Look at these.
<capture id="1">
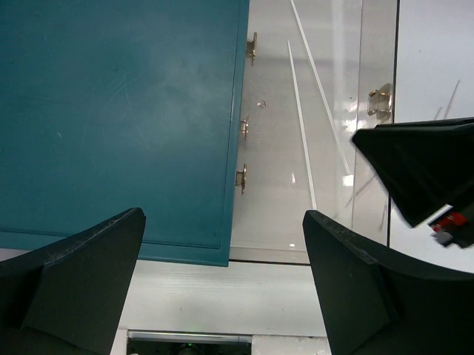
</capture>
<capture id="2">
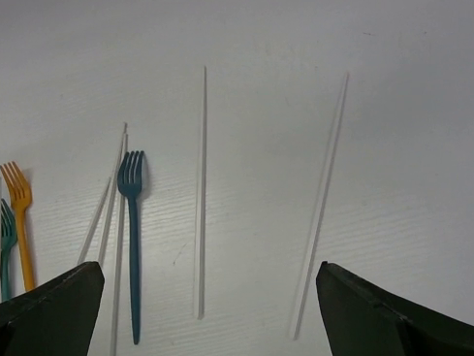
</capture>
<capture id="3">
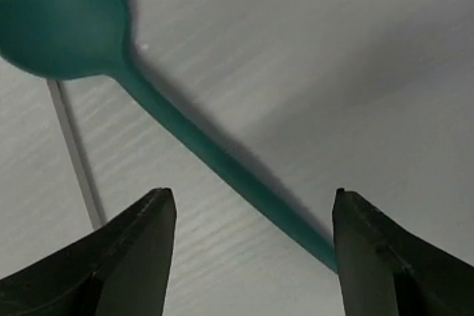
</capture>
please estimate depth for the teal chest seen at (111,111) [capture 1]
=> 25 centimetres
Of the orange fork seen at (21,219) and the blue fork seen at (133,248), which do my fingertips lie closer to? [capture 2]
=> the blue fork
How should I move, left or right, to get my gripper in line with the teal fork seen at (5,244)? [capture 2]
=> left
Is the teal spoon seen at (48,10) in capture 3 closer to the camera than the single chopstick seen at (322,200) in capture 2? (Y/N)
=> Y
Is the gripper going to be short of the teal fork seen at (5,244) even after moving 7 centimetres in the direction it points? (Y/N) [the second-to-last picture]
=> Y
